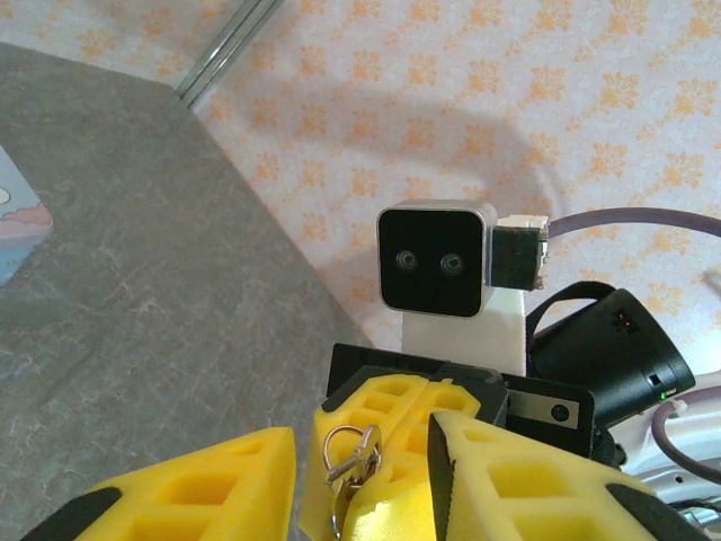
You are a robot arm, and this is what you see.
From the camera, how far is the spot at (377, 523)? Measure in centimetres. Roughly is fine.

10

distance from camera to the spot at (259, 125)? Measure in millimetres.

804

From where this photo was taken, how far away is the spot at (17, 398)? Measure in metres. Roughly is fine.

0.31

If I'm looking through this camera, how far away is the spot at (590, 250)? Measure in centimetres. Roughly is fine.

67

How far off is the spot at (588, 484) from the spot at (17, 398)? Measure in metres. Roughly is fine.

0.37

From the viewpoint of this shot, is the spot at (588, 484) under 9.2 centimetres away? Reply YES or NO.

YES

